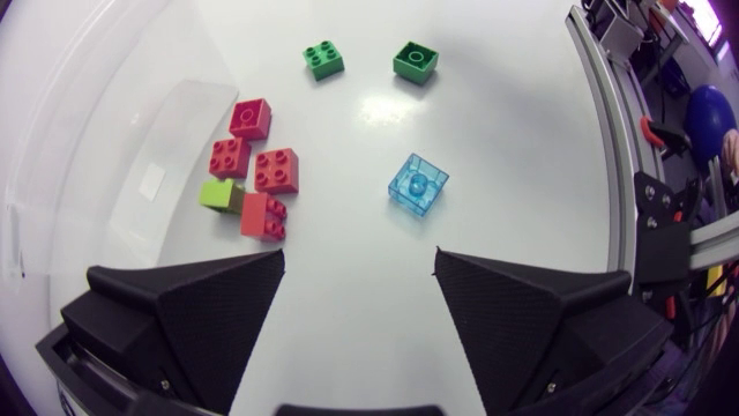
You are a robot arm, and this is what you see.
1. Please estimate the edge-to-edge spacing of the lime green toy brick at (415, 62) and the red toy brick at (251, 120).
4.7 in
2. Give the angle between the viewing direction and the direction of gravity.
14°
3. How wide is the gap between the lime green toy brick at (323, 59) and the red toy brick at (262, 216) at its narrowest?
4.9 in
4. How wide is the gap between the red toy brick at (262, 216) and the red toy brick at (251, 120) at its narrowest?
2.4 in
